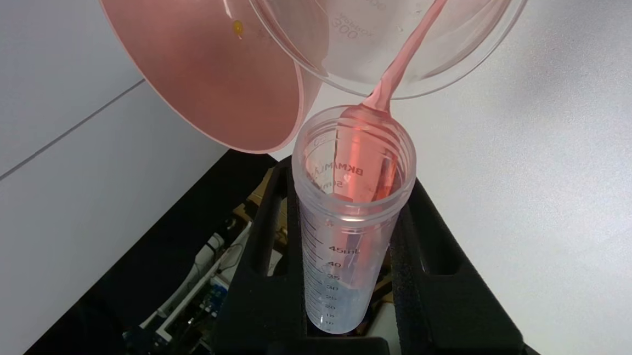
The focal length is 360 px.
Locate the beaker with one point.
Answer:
(365, 33)

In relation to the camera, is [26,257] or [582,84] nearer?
[582,84]

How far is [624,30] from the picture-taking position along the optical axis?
0.152 m

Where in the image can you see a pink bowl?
[212,66]

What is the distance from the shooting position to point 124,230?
582 millimetres

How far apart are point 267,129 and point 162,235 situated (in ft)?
2.984

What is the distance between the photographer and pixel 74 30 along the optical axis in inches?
11.22

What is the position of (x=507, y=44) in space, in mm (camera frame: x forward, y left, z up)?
(181, -98, 68)

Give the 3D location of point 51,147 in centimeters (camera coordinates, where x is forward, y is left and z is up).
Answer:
(33.7, 25.6, 2.9)

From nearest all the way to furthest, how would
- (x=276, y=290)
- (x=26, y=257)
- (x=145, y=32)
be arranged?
(x=276, y=290), (x=145, y=32), (x=26, y=257)

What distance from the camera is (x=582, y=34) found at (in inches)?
6.32

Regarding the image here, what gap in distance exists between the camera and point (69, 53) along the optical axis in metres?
0.293

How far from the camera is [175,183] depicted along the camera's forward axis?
0.657m

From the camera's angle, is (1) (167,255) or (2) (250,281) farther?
(1) (167,255)

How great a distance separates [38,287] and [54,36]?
0.351 metres

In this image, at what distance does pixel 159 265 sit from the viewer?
101.6cm

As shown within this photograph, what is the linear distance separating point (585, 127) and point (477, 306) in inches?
6.71

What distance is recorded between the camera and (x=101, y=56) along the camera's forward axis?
326 millimetres

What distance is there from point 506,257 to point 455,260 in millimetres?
253
